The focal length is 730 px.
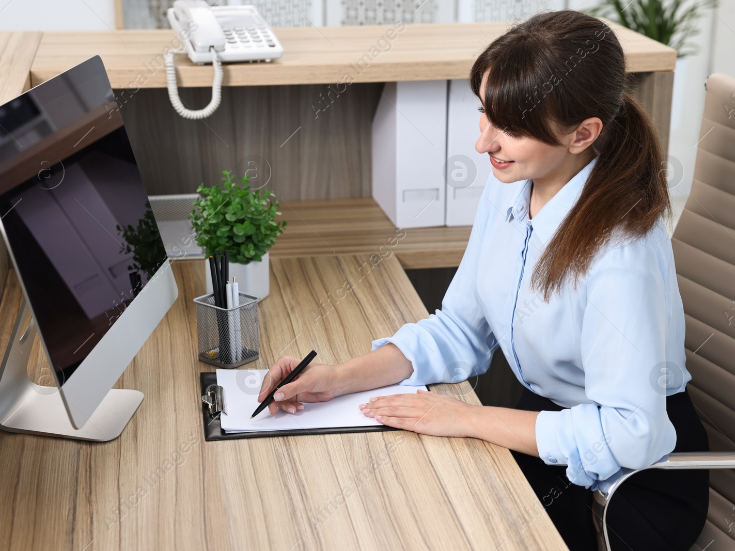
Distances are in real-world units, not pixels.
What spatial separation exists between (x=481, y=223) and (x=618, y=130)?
30 cm

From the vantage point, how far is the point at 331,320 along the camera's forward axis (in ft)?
4.31

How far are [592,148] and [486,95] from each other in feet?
0.60

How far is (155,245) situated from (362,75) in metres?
0.56

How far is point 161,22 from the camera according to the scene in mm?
3877

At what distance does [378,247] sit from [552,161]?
2.04 ft

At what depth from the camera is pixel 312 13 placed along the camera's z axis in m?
4.13

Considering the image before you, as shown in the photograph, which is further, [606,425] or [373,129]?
[373,129]

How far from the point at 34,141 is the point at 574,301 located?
0.72 m

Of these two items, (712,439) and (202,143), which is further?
(202,143)

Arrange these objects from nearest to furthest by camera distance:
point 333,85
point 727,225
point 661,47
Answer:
point 727,225
point 661,47
point 333,85

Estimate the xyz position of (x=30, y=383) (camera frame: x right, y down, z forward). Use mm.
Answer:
(-478, 154, 1031)

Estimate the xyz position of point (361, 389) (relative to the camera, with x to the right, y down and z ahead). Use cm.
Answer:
(-1, 17, 110)

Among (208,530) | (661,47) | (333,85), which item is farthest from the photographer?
(333,85)

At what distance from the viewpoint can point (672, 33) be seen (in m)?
4.06

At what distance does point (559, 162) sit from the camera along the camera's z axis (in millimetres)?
1061

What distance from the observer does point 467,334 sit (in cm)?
126

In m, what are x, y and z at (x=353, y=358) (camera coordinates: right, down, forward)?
(-0.02, 0.13, 1.18)

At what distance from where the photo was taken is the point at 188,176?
180 cm

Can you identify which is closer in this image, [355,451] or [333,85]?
[355,451]

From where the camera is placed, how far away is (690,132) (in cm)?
437

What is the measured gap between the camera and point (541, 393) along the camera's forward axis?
1.20 meters

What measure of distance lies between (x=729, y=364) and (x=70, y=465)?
104cm
